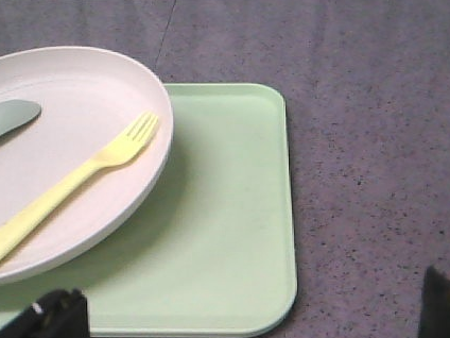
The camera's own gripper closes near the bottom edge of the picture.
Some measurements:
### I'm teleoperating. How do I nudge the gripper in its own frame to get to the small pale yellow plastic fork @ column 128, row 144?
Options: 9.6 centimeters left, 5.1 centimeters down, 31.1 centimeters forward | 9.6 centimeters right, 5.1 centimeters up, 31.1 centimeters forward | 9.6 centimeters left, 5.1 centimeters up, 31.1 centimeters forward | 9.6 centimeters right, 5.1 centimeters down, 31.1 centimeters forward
9.6 centimeters left, 5.1 centimeters down, 31.1 centimeters forward

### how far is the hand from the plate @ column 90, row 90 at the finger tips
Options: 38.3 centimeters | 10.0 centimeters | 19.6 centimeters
38.3 centimeters

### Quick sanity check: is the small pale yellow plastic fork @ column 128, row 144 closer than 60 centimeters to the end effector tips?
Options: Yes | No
Yes

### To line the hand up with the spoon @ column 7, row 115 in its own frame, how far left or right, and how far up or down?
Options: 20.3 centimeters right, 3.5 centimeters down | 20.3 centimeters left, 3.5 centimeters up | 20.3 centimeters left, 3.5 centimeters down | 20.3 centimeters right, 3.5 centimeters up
20.3 centimeters left, 3.5 centimeters down

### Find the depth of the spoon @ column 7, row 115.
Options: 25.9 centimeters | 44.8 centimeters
44.8 centimeters

